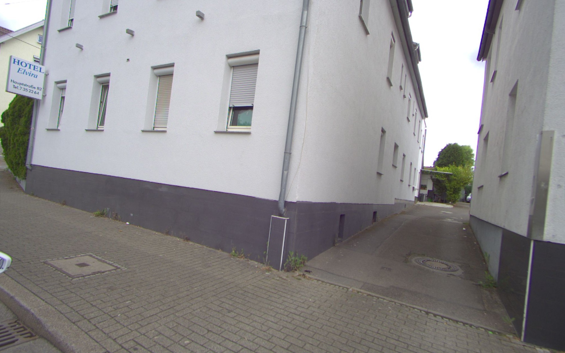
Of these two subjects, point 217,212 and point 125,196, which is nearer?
point 217,212

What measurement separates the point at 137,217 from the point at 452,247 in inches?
298

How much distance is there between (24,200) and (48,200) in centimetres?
57

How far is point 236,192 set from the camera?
5.19 m

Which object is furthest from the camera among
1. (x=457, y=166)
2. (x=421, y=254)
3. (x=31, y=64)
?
(x=457, y=166)

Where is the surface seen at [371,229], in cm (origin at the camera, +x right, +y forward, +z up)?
(258, 853, -128)

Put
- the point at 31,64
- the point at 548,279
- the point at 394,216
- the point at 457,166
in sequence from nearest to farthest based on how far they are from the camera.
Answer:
the point at 548,279
the point at 31,64
the point at 394,216
the point at 457,166

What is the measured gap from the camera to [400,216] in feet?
40.8

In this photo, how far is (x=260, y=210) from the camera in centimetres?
489

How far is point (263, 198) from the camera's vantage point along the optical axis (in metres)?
4.91

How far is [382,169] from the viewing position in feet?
32.9

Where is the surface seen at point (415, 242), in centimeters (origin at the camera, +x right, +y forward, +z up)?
(344, 758, -145)

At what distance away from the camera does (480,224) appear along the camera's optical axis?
8.15m

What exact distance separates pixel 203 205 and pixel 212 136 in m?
1.27

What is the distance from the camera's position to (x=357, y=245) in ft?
21.7

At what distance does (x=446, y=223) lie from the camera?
38.2 ft

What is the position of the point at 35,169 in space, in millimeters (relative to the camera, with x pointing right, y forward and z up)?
(-7788, 9099, 457)

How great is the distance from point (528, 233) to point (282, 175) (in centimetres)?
325

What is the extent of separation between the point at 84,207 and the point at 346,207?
6688mm

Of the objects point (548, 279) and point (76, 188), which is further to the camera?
point (76, 188)

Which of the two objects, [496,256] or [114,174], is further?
[114,174]

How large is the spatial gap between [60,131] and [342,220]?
839 cm

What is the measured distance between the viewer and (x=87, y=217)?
6.97 meters
